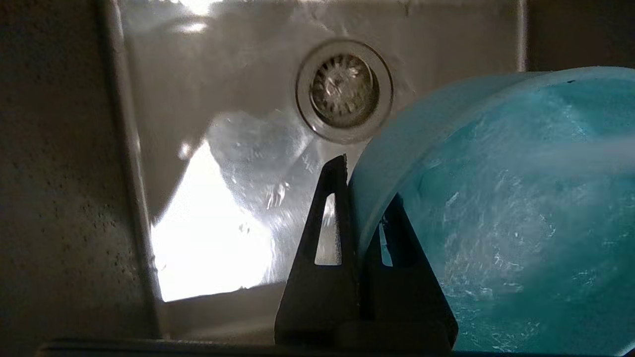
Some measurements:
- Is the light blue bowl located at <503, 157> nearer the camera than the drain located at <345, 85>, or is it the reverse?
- The light blue bowl.
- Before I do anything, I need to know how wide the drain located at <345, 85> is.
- 112 millimetres.
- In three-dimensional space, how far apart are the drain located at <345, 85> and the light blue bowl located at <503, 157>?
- 242 millimetres.
